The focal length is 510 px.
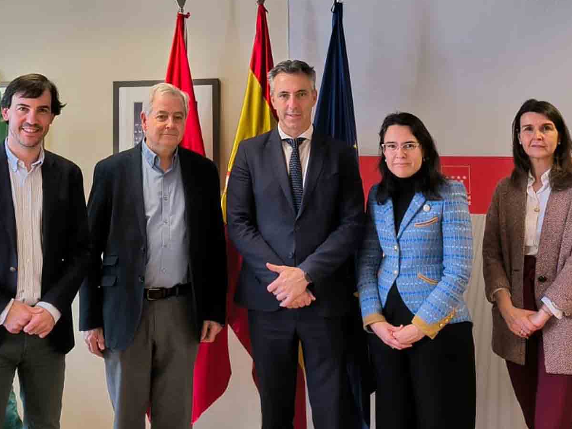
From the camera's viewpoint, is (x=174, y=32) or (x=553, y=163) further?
(x=174, y=32)

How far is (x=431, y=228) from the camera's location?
5.82 ft

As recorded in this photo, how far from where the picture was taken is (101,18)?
10.8ft

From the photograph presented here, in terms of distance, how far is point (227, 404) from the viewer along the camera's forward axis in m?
2.96

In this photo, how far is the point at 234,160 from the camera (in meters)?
2.12

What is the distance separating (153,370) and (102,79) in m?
1.95

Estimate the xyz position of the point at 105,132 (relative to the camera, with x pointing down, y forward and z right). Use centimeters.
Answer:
(-49, 325, -107)

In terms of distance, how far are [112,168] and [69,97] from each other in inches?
58.8

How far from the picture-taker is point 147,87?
318cm

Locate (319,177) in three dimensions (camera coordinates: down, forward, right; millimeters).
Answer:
(-138, 1934, 129)

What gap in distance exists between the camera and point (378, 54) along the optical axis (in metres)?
2.82

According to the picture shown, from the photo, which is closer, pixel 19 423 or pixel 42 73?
pixel 19 423

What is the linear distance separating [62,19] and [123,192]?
1.88 meters

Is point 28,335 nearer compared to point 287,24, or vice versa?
point 28,335

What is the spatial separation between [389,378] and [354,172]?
2.58ft

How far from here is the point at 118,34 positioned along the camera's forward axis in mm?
3253

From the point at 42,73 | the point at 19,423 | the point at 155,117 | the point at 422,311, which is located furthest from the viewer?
the point at 42,73

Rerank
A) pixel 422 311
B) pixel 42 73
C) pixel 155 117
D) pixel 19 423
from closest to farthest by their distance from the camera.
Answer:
pixel 422 311 < pixel 155 117 < pixel 19 423 < pixel 42 73

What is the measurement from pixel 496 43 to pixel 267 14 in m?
1.29

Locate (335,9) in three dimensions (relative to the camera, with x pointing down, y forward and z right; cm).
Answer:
(-108, 269, 26)

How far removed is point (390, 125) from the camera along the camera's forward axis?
188 centimetres

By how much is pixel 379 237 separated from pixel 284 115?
23.3 inches

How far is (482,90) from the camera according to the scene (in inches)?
104
